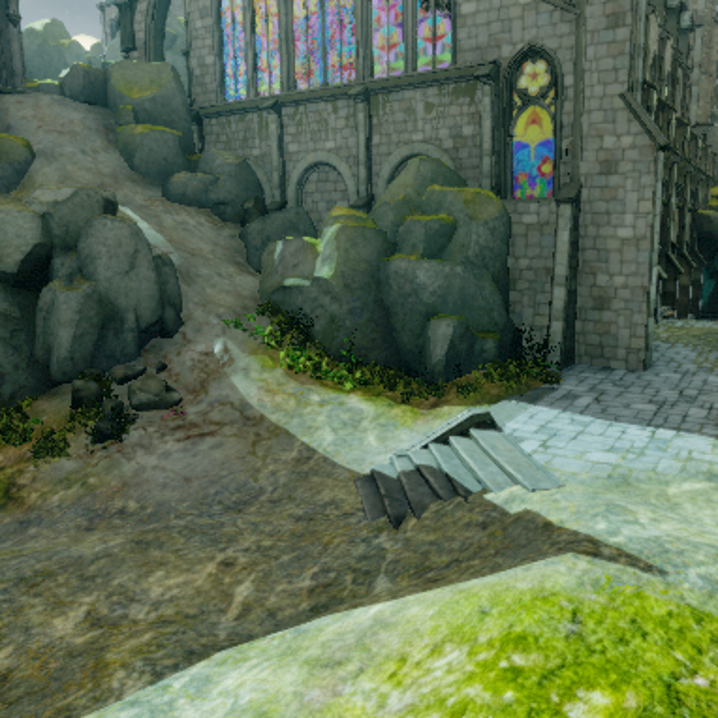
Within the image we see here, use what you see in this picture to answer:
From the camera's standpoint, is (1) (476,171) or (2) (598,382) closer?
(2) (598,382)

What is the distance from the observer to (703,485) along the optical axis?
34.7ft

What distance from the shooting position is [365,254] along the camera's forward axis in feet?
69.0

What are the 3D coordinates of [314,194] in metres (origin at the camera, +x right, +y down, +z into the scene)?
(-1.81, -7.42, 27.30)

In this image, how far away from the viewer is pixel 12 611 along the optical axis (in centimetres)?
998

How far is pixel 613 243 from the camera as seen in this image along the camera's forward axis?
19.6m

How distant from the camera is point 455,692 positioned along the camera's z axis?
17.1 ft

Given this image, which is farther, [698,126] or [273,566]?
[698,126]

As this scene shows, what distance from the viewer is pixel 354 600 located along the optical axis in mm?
8878

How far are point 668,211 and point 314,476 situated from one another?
29.6m

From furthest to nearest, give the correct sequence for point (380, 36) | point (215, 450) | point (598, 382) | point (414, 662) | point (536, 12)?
1. point (380, 36)
2. point (536, 12)
3. point (598, 382)
4. point (215, 450)
5. point (414, 662)

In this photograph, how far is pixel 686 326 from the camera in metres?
29.0

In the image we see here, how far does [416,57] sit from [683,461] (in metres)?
18.7

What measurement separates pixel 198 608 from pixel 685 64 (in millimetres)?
60653

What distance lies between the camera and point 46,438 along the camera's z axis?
16.7 meters

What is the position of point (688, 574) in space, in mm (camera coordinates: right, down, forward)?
(3854, 2506, 6623)

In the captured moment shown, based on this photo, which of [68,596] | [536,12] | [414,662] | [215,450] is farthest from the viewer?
[536,12]

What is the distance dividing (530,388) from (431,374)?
126 inches

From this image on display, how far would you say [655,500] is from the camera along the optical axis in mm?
10120

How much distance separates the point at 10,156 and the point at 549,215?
20.8 m

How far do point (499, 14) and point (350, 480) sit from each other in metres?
17.4

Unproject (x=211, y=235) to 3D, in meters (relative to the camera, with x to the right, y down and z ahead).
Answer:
(-5.76, -5.02, 25.23)
